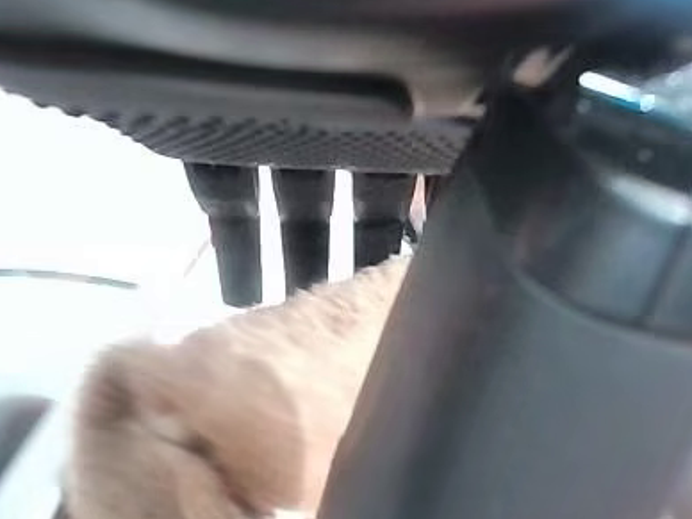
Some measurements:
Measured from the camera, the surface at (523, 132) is five centimetres away.
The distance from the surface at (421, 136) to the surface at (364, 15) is two centimetres.
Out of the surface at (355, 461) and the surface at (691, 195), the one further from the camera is the surface at (355, 461).
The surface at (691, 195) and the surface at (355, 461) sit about five centimetres from each other.
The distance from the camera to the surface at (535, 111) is five centimetres.
